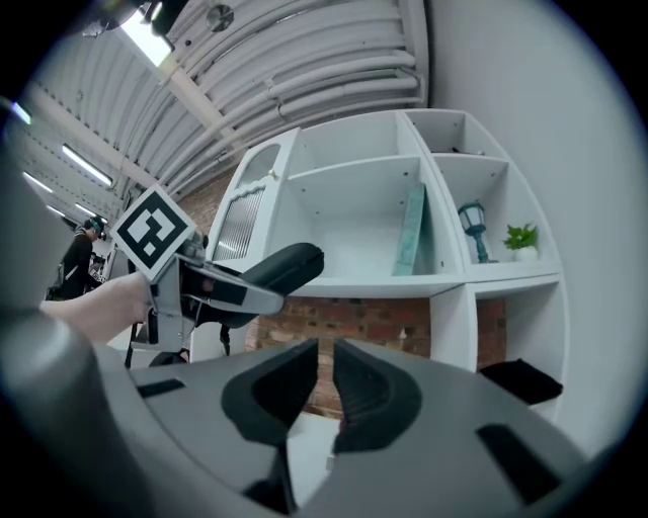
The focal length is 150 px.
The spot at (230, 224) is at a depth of 44.7 centimeters.
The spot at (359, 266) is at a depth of 51.9 centimeters.
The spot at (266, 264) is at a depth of 18.3 centimeters.
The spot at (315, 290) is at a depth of 37.2 centimeters.
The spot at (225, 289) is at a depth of 13.0 centimeters.
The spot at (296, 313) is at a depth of 60.6 centimeters.
